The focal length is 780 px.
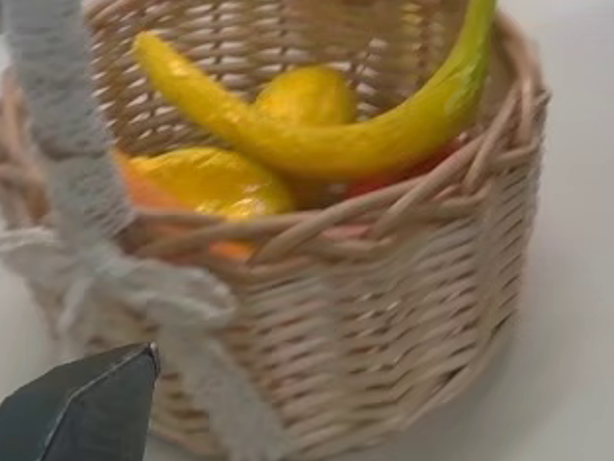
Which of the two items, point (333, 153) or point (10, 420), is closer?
point (10, 420)

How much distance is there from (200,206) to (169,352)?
0.09 meters

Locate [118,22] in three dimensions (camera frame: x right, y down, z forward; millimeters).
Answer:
(-74, -81, 315)

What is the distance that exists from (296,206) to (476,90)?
3.20 inches

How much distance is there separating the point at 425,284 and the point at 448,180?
3.1 cm

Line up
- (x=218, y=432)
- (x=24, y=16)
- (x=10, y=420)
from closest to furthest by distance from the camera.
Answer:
(x=10, y=420) → (x=24, y=16) → (x=218, y=432)

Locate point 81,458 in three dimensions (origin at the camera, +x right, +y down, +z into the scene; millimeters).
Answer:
(-22, 22, 73)

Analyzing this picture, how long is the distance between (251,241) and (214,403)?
5.7 centimetres

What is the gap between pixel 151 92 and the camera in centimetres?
33.6

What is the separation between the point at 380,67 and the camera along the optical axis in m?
0.36

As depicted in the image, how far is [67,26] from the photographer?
169 millimetres

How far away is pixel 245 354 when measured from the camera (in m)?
0.22

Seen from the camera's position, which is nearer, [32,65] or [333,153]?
[32,65]

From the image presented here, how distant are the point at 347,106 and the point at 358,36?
34 mm

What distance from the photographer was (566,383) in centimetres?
27.9

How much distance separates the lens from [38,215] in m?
0.23

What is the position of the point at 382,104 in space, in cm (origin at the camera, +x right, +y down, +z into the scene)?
(3.5, -5.7, 36.3)

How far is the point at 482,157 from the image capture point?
21.3 centimetres

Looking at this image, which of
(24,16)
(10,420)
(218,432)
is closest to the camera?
(10,420)

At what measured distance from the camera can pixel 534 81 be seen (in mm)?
255

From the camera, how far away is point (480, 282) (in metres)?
0.23

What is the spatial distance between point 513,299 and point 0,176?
0.18m

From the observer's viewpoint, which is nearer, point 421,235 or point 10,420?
point 10,420
